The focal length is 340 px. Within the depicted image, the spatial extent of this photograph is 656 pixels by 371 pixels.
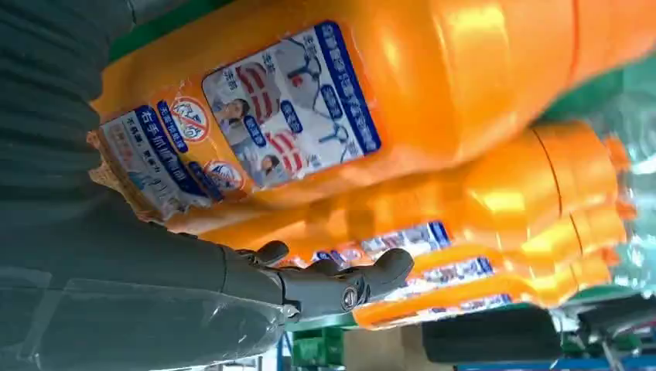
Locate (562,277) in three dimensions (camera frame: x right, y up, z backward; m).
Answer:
(0.227, -0.088, -0.322)

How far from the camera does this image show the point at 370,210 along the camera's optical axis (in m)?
0.208

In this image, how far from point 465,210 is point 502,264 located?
0.337 feet

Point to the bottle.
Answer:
(309, 116)

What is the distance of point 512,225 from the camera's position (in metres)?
0.189

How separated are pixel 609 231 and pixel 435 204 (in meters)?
0.152

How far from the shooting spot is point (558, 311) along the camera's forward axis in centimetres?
68.1

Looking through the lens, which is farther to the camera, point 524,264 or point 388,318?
point 388,318

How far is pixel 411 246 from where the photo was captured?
8.36 inches

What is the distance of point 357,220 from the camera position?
20.9cm

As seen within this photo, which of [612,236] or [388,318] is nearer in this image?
[612,236]

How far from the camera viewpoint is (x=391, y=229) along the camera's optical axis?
0.206 metres

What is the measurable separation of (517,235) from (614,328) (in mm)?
670

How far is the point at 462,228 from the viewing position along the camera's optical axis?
0.201 metres

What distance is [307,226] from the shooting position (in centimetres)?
21.2

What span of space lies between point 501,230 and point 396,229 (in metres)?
0.060

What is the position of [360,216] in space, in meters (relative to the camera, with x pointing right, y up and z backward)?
(0.020, -0.018, -0.208)
